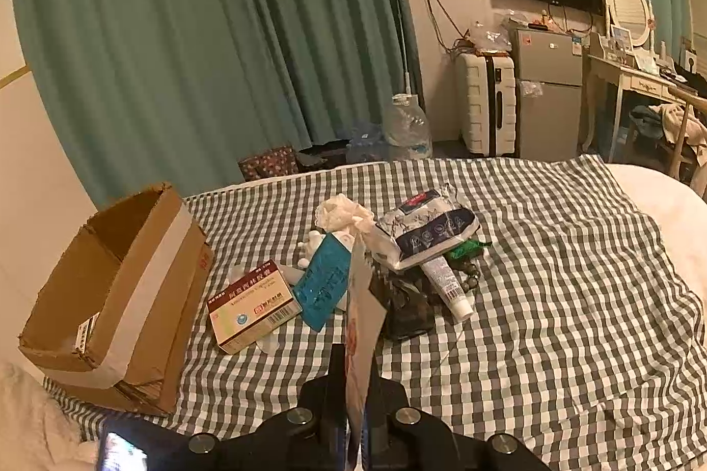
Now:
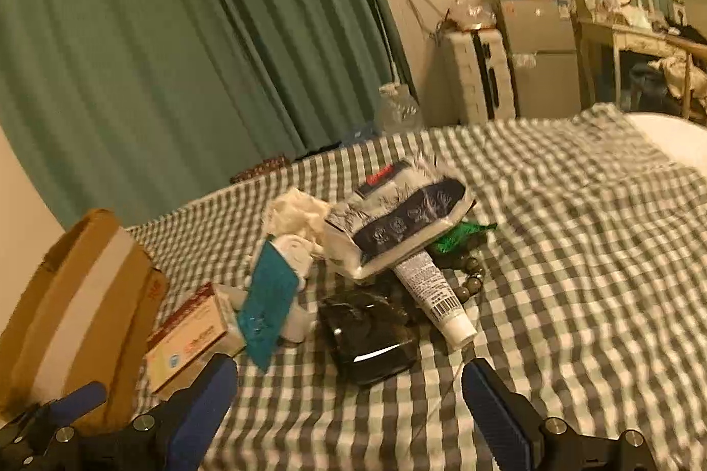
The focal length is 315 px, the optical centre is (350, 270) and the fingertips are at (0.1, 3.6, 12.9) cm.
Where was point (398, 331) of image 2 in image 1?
[422, 307]
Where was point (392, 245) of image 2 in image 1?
[422, 249]
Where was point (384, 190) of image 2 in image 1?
[419, 210]
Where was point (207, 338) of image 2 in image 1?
[274, 303]
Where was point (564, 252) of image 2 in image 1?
[536, 268]
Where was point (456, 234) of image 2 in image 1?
[464, 247]
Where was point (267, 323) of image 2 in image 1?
[326, 295]
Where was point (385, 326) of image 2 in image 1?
[414, 303]
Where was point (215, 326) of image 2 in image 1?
[282, 294]
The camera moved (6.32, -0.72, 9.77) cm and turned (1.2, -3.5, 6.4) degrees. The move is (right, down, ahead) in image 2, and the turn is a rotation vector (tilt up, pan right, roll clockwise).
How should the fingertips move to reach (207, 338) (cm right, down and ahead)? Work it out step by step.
Same point in image 1: (274, 303)
Lens distortion: too large to triangulate
Depth by eye ≈ 23.7 cm
Right of the camera ≈ -11.8 cm
Down from the camera ≈ 5.6 cm
From the fingertips = (right, down, depth) - fingertips = (-11.8, 5.6, 23.7) - (0.1, 3.6, 12.9) = (-11.9, 2.0, 10.8) cm
If I closed now, would that point be between the fingertips? no
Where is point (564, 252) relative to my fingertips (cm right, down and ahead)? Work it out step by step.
Same point in image 1: (536, 268)
Lens distortion: too large to triangulate
Depth by eye ≈ 19.7 cm
Right of the camera ≈ 16.2 cm
Down from the camera ≈ -1.4 cm
From the fingertips = (right, down, depth) - fingertips = (16.2, -1.4, 19.7) - (0.1, 3.6, 12.9) = (16.1, -5.0, 6.8) cm
If I closed now, would that point be between the fingertips? no
